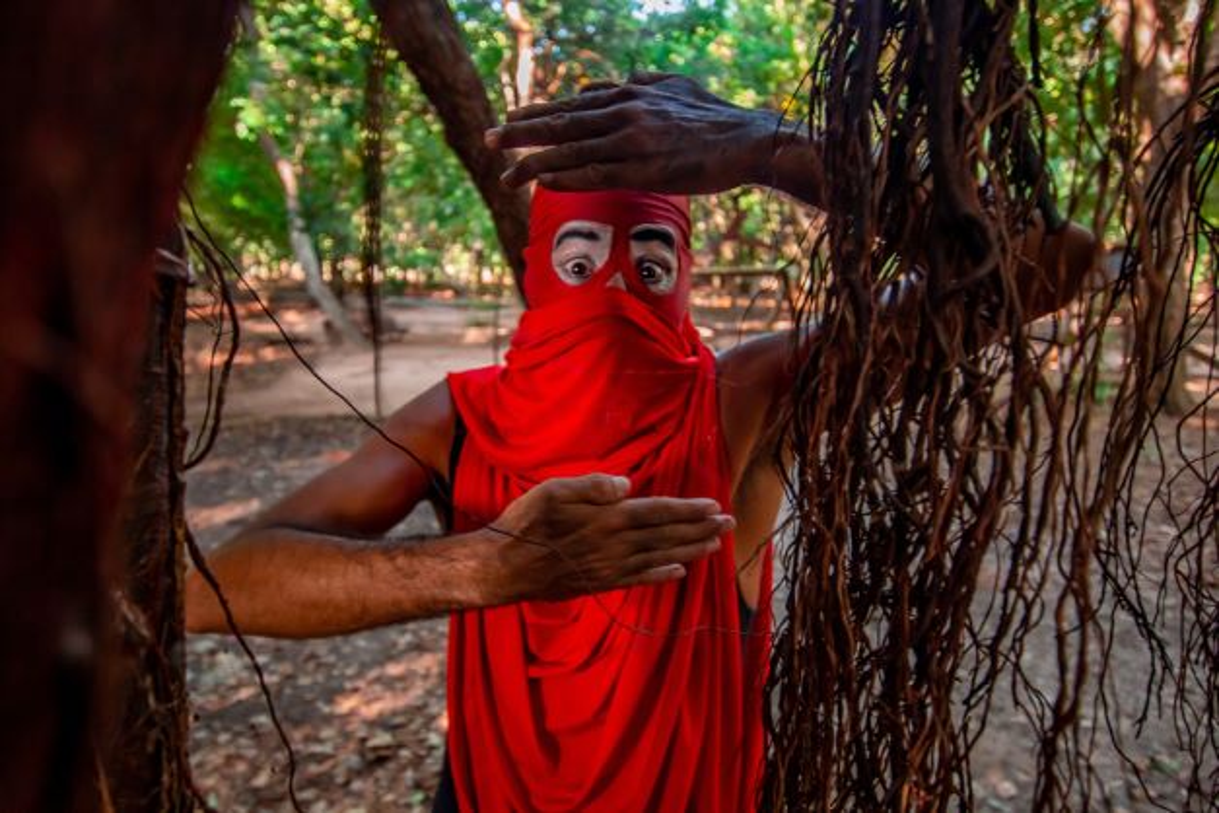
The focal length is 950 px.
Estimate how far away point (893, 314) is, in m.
0.489
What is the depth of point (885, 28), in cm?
49.1
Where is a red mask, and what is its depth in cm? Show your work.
Location: (609, 247)
Edge pixels: (529, 240), (689, 255)
Apparent span = sqrt((689 - 529)^2 + (255 - 240)^2) = 161 px
Actual span ≈ 16.5 cm
Distance = focal length * actual span / apparent span = 950 * 16.5 / 161 = 97.4 cm
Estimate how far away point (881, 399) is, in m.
0.495
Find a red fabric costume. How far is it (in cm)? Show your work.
Location: (625, 644)
Edge pixels: (590, 195), (607, 808)
Apparent span = sqrt((607 - 590)^2 + (808 - 195)^2) = 613 px
Actual span ≈ 59.4 cm
Distance = focal length * actual span / apparent span = 950 * 59.4 / 613 = 92.1 cm
